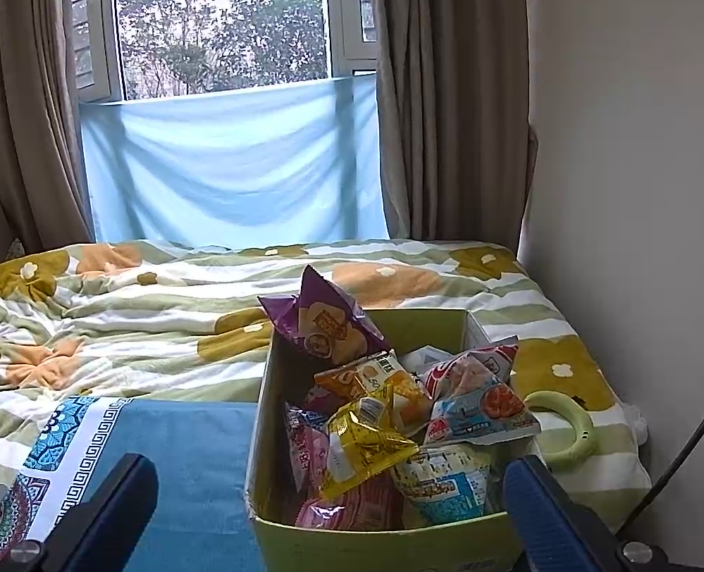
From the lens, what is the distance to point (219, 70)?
1.47 metres

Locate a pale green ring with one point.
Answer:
[563, 430]

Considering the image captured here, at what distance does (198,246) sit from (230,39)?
0.86 metres

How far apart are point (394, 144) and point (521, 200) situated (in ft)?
1.66

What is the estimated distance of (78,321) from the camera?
1.10 metres

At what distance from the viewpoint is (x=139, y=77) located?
56.07 inches

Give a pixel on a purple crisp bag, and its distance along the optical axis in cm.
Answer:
(323, 327), 45.8 cm

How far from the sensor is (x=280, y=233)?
173.0 centimetres

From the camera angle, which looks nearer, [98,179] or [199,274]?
[199,274]

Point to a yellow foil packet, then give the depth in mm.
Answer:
[362,440], 318 mm

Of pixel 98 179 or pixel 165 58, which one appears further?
pixel 98 179

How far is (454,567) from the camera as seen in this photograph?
0.31 metres

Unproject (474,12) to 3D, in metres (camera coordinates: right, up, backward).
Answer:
(0.430, 0.962, -1.238)

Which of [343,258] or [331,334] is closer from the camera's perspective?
[331,334]

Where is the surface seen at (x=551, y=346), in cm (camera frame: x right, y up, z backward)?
(46.7, -12.9, -92.5)

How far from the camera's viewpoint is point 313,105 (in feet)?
5.07

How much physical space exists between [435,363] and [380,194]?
4.348 feet

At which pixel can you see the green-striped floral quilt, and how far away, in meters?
(158, 310), 1.112 meters

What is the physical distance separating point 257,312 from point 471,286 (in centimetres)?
58.1

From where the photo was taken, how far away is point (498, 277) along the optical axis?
4.005 ft

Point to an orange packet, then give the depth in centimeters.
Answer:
[376, 384], 42.1 centimeters

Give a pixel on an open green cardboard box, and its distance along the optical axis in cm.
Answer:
(383,553), 28.1 cm

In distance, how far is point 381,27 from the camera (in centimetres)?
123.5
